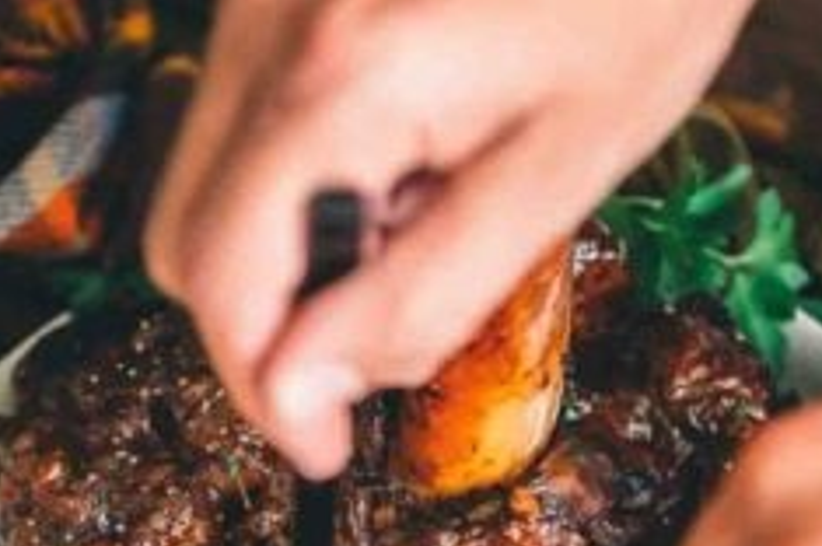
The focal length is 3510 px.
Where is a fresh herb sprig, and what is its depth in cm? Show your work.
Position in the image: (718, 250)
Opposite edges: (620, 194), (799, 302)
Apparent size = √((799 − 620)² + (302 − 194)²) = 209 px
Actual size ≈ 6.0 cm
Distance = focal length × actual size / apparent size = 3510 × 6.0 / 209 = 100.8 cm
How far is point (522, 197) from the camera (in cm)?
68.9
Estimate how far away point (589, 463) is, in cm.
90.2
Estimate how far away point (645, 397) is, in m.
0.925
